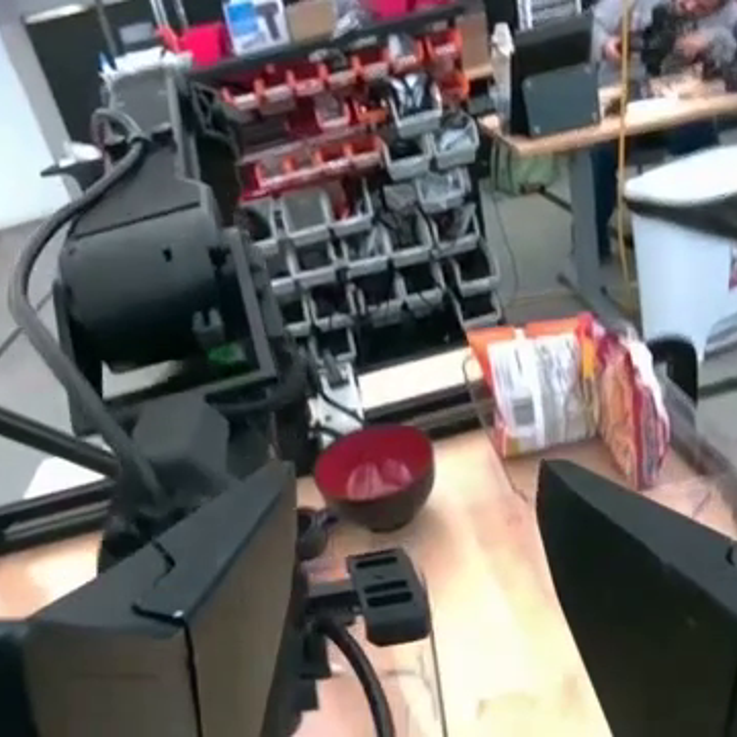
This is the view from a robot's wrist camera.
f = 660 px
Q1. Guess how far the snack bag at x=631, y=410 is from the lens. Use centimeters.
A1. Estimated at 54.9 cm.

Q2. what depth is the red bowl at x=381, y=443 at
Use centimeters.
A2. It's roughly 65.1 cm from the lens.

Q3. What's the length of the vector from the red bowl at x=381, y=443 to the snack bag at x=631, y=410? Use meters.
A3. Around 0.231 m, point to point.

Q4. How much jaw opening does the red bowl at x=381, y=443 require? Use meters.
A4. I'd estimate 0.113 m.

